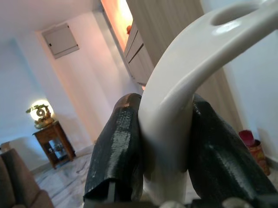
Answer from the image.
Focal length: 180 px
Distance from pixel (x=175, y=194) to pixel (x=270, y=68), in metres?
Approximately 0.957 metres.
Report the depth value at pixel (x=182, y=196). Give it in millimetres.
Around 85 millimetres.
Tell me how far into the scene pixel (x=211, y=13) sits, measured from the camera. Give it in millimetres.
About 68 millimetres from the camera.
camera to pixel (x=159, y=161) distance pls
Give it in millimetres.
67 millimetres, roughly.
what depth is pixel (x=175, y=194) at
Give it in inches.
Approximately 3.1 inches.
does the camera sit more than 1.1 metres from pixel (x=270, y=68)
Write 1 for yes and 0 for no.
0
